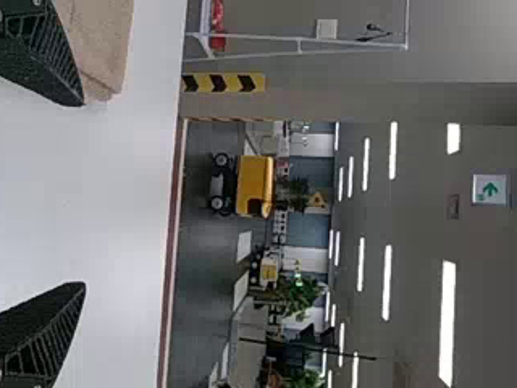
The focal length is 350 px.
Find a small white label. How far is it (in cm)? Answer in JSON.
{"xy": [490, 185], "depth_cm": 276.9}
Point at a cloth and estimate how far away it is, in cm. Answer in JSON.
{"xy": [96, 20], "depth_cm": 34.1}
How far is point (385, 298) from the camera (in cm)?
624.3
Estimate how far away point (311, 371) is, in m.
9.75
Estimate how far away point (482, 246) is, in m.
3.20
